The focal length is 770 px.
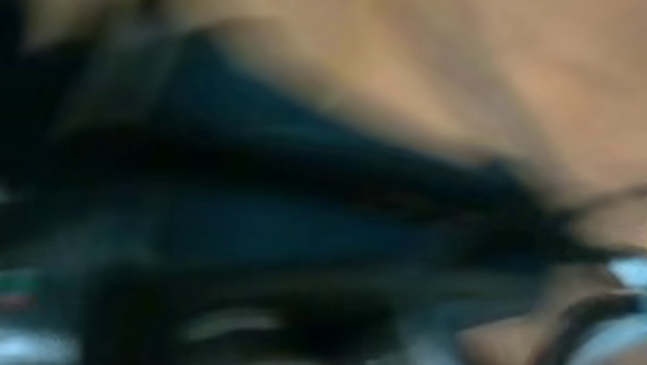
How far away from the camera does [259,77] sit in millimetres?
157

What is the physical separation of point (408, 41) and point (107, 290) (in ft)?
2.258

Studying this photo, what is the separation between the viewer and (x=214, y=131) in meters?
0.148

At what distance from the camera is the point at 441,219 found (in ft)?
0.461

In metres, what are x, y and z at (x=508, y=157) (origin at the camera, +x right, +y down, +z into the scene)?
(0.137, -0.019, 0.561)

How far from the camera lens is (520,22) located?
59.8cm

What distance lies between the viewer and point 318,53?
0.877 metres

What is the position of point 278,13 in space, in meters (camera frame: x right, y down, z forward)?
(-0.041, -0.174, 0.849)

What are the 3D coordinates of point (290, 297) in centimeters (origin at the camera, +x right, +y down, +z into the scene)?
(-0.5, 2.1, 14.0)

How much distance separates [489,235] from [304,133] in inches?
1.54

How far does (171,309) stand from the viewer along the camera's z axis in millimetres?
142

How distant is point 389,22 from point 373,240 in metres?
0.745

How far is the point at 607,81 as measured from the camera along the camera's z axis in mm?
474

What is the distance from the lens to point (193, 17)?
16.8cm

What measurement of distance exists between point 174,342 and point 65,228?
2.7cm

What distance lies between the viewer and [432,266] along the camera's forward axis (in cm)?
13.8

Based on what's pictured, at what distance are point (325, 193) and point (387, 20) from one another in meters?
0.749
